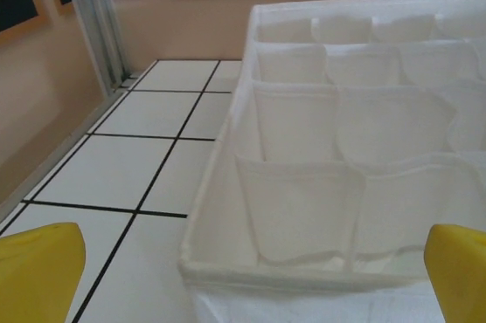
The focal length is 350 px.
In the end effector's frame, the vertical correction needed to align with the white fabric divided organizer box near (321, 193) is 5.0cm down.
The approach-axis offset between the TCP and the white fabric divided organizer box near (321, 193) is 8.3cm.
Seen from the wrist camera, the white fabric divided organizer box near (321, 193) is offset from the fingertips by 3.8cm to the right.
